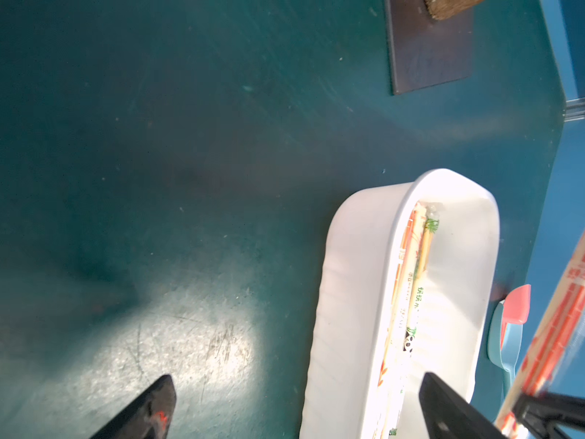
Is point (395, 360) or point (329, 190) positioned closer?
point (329, 190)

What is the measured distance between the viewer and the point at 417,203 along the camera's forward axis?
7.98 inches

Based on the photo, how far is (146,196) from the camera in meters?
0.113

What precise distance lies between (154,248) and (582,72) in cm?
75.3

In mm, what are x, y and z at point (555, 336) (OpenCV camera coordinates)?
(161, 67, 142)

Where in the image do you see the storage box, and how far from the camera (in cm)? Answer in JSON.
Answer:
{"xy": [350, 284], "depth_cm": 14.4}

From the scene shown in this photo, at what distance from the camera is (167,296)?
0.122 metres

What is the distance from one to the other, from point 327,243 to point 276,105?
88mm

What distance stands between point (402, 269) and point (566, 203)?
0.601 meters

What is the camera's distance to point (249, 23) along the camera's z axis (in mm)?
130

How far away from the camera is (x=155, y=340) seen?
0.122 m

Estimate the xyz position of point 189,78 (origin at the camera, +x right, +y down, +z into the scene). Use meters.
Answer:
(-0.048, -0.061, 0.118)

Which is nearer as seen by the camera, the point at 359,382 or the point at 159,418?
the point at 159,418

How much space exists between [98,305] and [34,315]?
0.020 m

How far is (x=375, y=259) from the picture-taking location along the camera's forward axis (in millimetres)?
127

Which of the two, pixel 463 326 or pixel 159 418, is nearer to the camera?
pixel 159 418

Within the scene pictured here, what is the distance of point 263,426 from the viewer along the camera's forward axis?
0.166m

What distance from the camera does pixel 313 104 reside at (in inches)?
6.20
